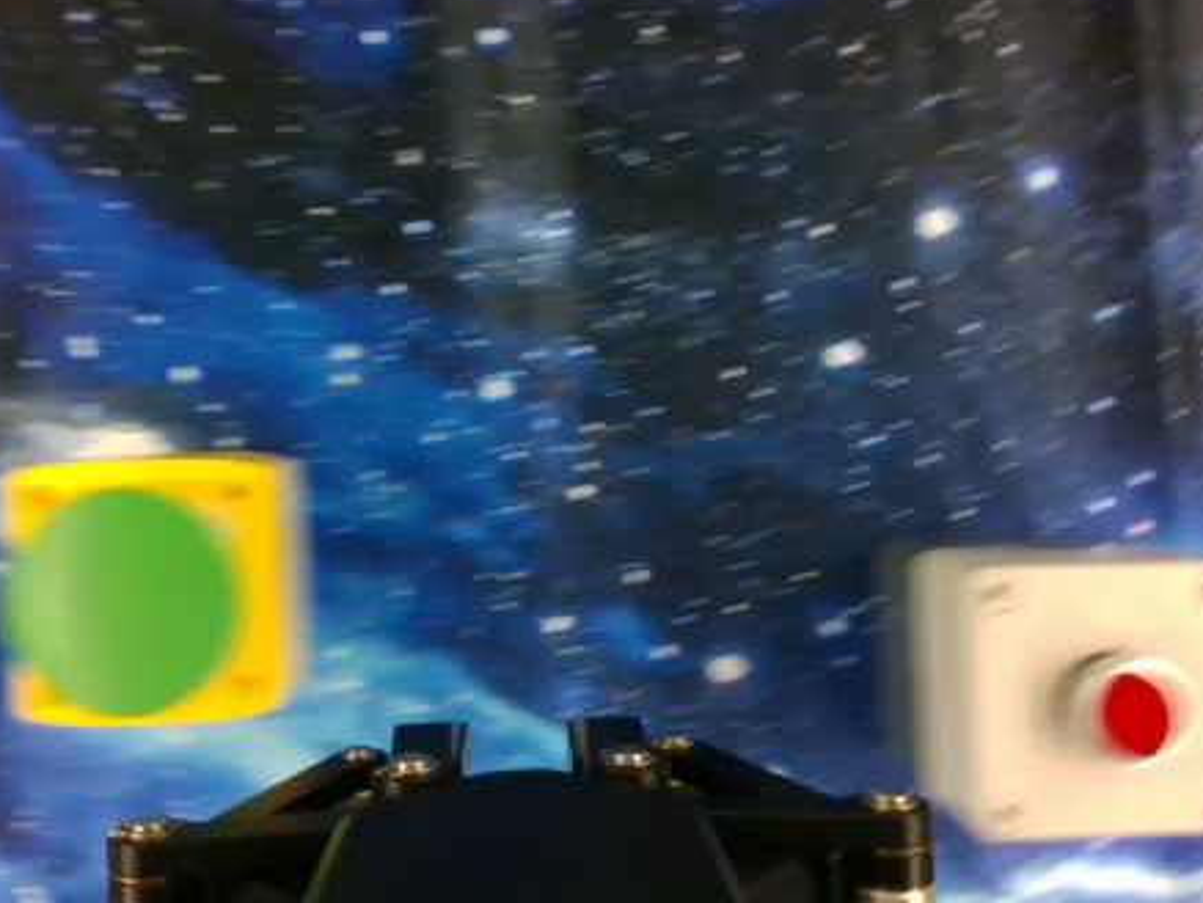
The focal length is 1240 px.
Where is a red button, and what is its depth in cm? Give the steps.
Location: (1132, 706)
Endpoints: (1135, 675), (1135, 755)
Apparent size = 755 − 675 = 80 px
True size ≈ 2.1 cm
Distance from the camera = focal length × true size ÷ apparent size = 1240 × 2.1 ÷ 80 = 32.5 cm
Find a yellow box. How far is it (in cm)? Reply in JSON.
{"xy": [246, 488], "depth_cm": 35.6}
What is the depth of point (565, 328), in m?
0.414
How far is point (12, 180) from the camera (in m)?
0.407
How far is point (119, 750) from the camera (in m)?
0.413
